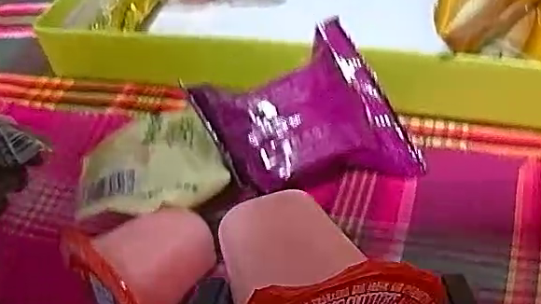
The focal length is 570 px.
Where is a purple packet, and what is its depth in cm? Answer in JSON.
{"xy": [321, 116], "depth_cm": 19.2}
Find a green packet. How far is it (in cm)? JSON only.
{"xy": [155, 161], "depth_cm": 19.6}
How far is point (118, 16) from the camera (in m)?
0.288
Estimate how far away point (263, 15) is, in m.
0.293
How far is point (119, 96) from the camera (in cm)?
26.8
